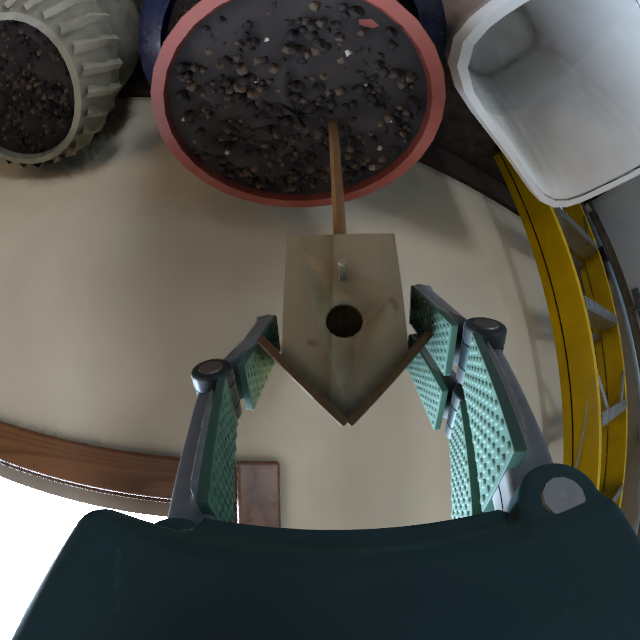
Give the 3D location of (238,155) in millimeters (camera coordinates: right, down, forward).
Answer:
(-95, -192, 298)

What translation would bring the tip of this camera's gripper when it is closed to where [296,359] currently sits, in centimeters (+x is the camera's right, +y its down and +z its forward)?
(-2.7, 0.5, -2.8)

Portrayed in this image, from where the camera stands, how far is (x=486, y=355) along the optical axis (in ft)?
0.29

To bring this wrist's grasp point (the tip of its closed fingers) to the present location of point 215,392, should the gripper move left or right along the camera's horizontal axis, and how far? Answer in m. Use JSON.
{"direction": "left", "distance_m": 0.056}

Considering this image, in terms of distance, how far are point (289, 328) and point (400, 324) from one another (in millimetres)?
58

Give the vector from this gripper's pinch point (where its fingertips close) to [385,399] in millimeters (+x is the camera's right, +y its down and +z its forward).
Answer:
(90, 112, 274)

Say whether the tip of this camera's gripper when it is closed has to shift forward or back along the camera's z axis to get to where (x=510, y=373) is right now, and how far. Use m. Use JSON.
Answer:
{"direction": "back", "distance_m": 0.087}

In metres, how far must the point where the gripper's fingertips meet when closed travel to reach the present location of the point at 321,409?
0.26

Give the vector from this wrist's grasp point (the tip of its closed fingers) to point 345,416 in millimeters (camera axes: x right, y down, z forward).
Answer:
(-2, 32, -39)

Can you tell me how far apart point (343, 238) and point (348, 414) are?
0.10 m

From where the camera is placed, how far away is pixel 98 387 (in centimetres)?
30.3

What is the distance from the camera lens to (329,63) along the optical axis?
7.55 inches

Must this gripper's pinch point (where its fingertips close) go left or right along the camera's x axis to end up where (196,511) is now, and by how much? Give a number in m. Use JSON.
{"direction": "left", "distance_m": 0.048}

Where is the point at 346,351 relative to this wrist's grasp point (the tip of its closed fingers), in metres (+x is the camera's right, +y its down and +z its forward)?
(-0.001, 0.001, -0.028)

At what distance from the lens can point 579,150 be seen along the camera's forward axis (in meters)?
0.36

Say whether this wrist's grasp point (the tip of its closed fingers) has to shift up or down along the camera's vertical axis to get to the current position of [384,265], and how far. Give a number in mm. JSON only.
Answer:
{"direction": "up", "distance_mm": 45}

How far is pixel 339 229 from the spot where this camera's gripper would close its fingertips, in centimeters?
8.5

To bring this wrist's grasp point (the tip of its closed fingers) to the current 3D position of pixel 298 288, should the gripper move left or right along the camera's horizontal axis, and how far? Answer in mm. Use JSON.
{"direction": "left", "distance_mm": 26}

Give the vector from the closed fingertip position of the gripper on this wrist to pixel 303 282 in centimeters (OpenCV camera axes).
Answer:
(-2.4, -3.5, -1.4)

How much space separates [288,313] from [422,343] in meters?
0.07
